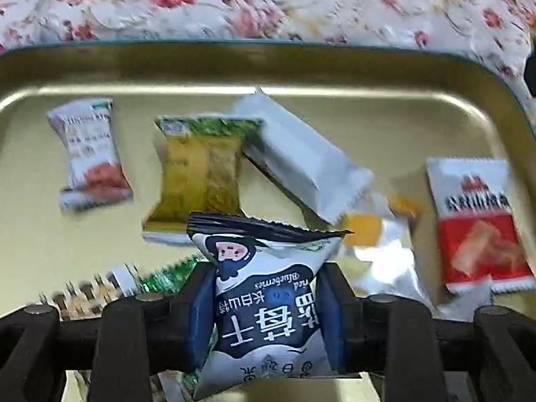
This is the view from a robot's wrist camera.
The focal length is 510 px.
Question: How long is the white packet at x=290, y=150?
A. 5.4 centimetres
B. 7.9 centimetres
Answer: B

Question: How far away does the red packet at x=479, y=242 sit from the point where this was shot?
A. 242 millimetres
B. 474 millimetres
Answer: A

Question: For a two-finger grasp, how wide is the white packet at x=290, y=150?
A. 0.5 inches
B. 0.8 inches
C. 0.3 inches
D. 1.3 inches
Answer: D

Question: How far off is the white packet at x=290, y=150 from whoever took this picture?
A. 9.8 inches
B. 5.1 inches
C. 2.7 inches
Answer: A

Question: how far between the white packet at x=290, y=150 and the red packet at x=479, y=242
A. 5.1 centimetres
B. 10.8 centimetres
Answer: B

